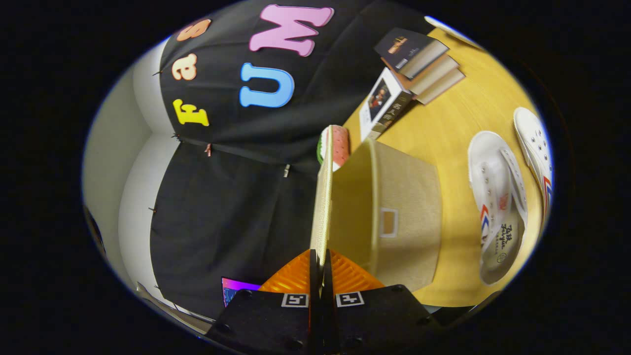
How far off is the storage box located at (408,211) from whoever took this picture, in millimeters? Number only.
198

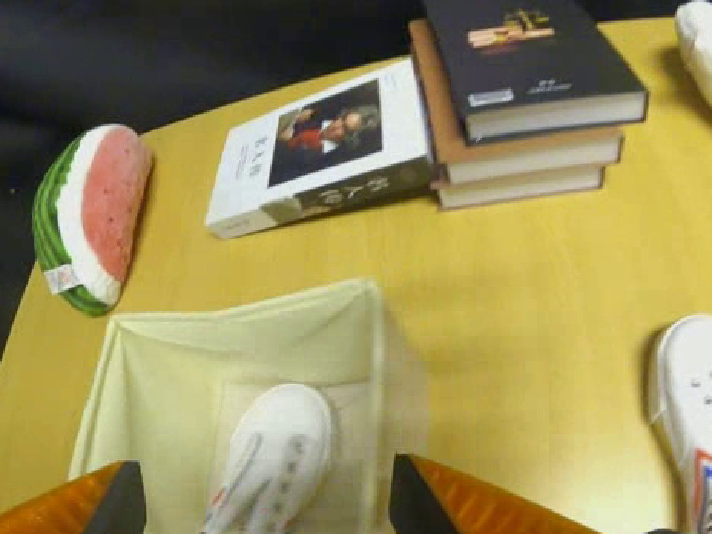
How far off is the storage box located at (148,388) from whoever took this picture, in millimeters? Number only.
348

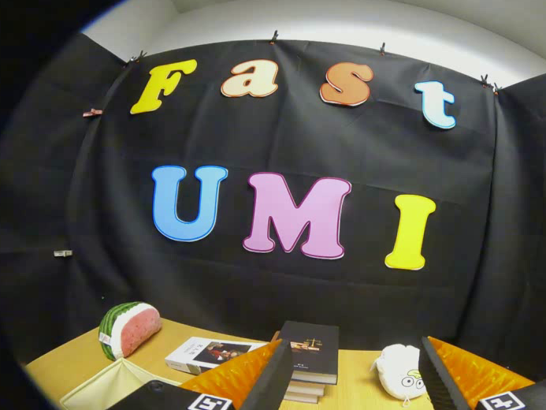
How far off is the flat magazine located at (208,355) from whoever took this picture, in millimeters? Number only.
570

